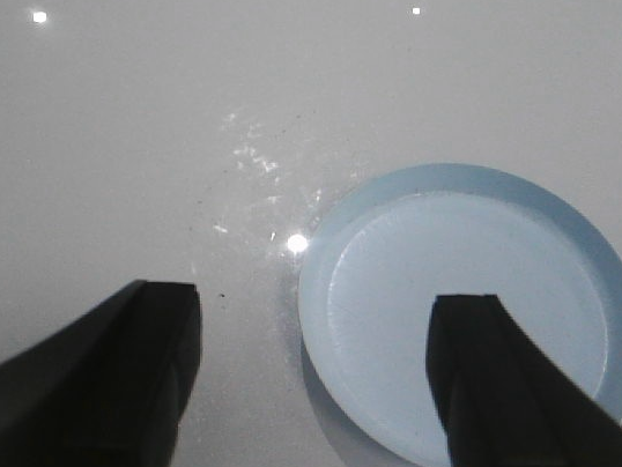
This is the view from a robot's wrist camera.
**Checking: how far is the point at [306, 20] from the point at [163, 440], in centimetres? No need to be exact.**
approximately 43 cm

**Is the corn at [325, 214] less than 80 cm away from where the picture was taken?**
I'd need a view that shows the corn, and this one doesn't.

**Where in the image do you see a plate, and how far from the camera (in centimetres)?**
[450, 253], 34 cm

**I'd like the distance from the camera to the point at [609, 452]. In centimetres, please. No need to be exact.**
approximately 7 cm

